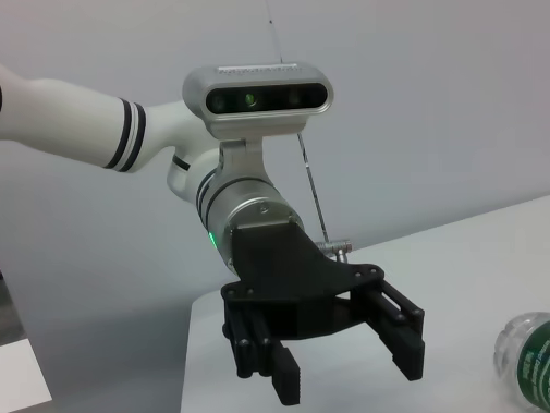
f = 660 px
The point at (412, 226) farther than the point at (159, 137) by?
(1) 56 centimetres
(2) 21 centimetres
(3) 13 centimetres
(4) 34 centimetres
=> (4) 34 centimetres
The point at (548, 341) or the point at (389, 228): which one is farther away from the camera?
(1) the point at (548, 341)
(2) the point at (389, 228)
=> (2) the point at (389, 228)
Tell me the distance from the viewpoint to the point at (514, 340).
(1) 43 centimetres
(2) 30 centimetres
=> (1) 43 centimetres
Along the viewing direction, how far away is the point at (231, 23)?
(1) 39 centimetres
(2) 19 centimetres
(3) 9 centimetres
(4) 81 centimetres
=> (4) 81 centimetres
